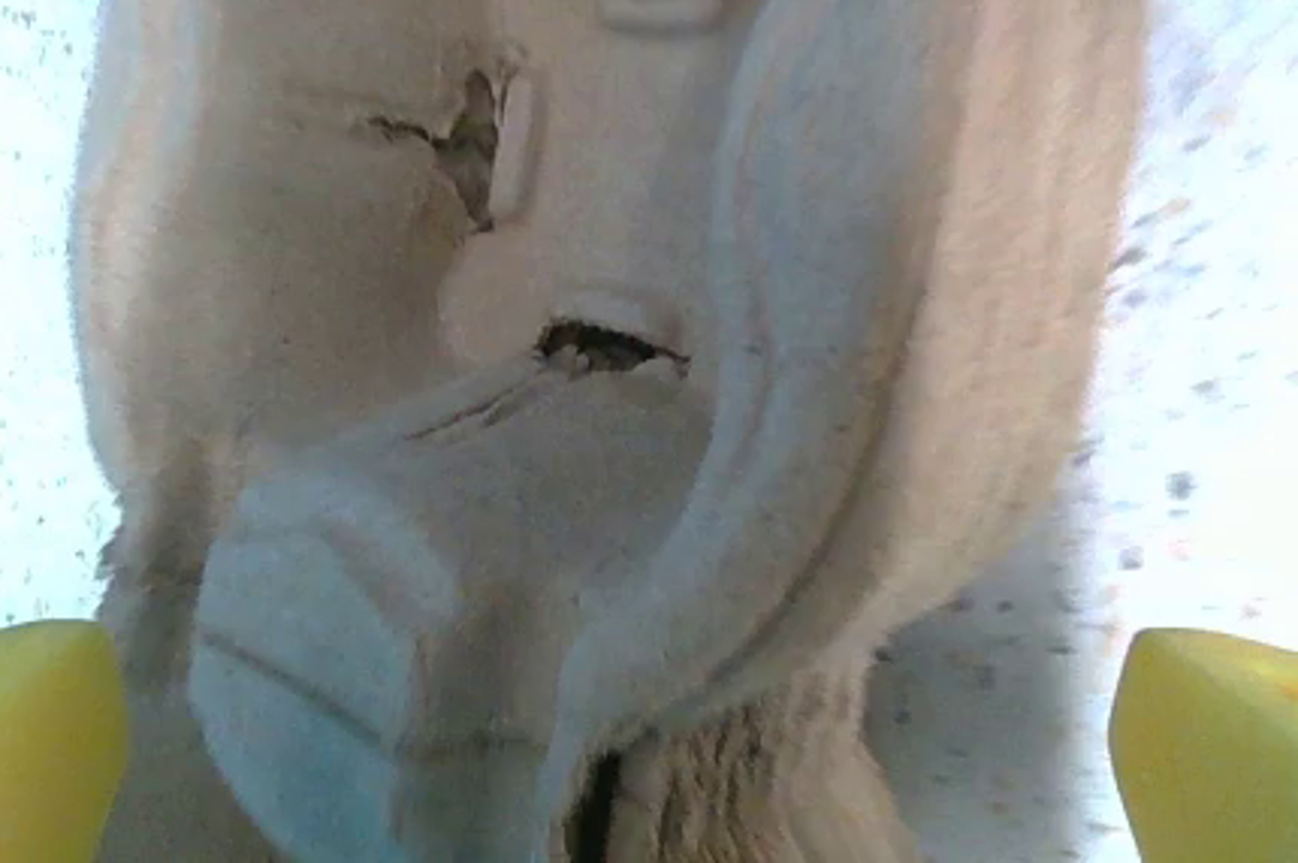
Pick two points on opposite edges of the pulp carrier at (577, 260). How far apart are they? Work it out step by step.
Physical size ≈ 11.1 cm
Opposite edges: (70, 254), (1106, 267)
Size in pixels = √((1106 − 70)² + (267 − 254)²) = 1036 px
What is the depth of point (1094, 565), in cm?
15.6
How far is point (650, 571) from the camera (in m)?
0.089
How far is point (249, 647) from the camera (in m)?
0.114
